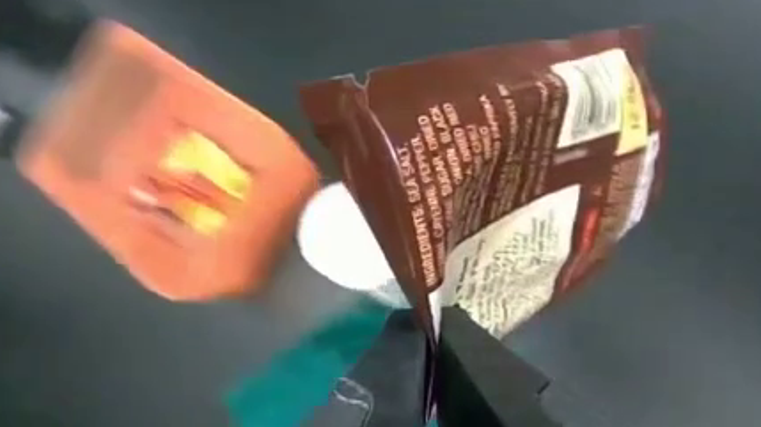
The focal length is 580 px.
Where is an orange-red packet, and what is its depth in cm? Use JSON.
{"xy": [181, 178], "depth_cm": 40.1}
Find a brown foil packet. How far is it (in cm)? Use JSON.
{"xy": [494, 142], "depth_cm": 10.2}
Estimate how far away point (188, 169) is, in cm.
40.2
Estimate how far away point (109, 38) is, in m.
0.409
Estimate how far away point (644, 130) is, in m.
0.132
